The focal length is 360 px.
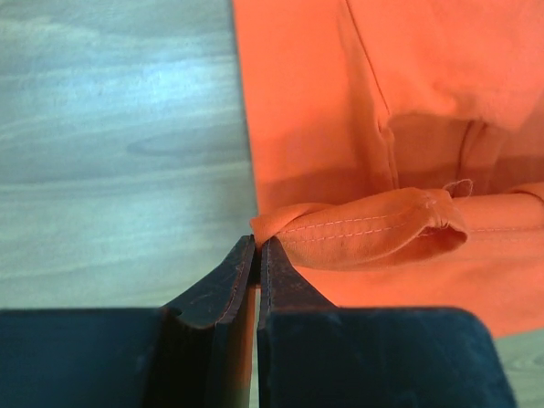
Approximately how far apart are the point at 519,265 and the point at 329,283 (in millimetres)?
122

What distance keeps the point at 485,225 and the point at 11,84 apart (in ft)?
0.802

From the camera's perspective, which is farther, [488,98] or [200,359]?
[488,98]

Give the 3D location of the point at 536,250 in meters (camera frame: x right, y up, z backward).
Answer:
(0.131, -0.023, -0.174)

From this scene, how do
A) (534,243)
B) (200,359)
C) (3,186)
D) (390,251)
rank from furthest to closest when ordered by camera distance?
(3,186)
(534,243)
(390,251)
(200,359)

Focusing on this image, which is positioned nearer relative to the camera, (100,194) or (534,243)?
(534,243)

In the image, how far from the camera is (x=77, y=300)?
0.229 metres

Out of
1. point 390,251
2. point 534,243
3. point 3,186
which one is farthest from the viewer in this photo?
point 3,186

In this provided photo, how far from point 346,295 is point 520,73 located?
6.06 inches

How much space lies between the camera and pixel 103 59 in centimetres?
18.1

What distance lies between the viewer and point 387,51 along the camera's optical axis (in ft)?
0.597

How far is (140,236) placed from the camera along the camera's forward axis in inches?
8.54

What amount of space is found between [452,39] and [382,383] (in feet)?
0.655

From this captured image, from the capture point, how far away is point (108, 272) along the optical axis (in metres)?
0.223

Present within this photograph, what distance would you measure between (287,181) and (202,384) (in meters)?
0.155

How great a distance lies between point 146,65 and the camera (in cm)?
18.4

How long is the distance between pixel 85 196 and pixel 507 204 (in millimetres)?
224

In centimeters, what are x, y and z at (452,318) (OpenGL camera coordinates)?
(1.7, -1.1, -3.3)

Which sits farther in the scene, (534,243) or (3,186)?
(3,186)

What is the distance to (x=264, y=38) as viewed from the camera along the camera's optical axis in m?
0.181

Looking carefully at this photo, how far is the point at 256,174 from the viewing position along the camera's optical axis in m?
0.206

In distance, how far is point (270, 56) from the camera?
0.183 meters

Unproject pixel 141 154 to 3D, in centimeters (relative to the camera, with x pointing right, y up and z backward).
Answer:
(-7.3, 2.8, -20.0)
